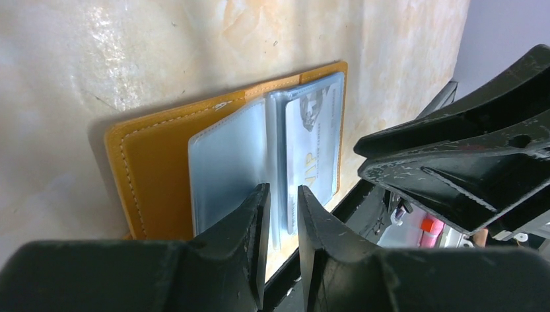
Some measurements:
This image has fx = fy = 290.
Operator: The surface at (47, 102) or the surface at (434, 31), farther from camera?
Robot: Between the surface at (47, 102) and the surface at (434, 31), the more distant from the lens is the surface at (434, 31).
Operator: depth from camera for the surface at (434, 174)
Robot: Seen from the camera, the surface at (434, 174) lies at a depth of 16.2 cm.
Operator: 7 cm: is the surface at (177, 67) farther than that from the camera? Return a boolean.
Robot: true
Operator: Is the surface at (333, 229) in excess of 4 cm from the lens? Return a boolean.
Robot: true
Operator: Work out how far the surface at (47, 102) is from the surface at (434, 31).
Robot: The surface at (47, 102) and the surface at (434, 31) sit about 41.7 cm from each other.
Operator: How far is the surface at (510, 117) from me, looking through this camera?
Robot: The camera's distance to the surface at (510, 117) comes out to 16.7 cm.
